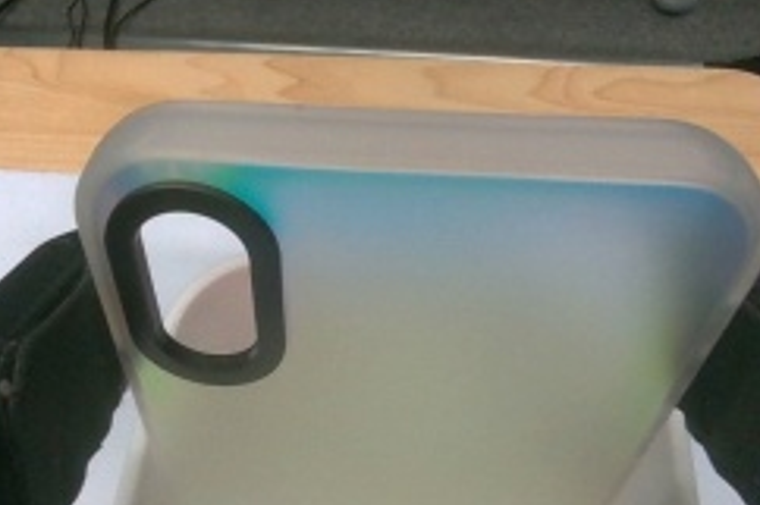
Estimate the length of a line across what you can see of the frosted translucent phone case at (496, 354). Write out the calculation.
True span ≈ 6.4 cm
Endpoints: (124, 354), (701, 354)
Span in the image = 701 - 124 = 577 px
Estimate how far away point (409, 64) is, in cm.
33.8
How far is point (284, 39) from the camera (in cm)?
129.0
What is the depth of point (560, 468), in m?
0.088
